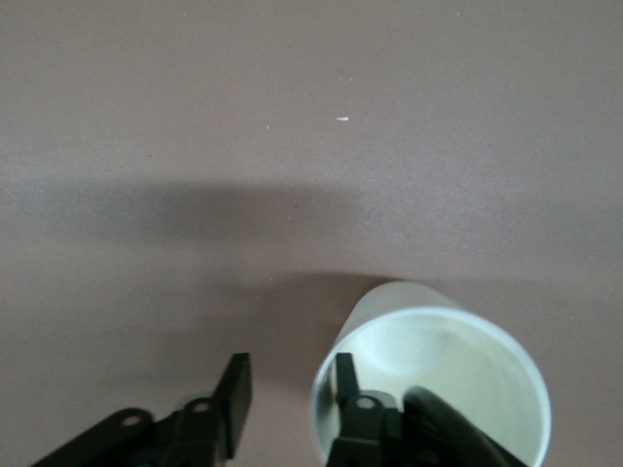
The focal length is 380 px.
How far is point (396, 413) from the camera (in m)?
0.117
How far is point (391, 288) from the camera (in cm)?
18.9
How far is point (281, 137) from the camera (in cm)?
19.7
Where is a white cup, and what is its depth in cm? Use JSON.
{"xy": [407, 336], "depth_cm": 19.9}
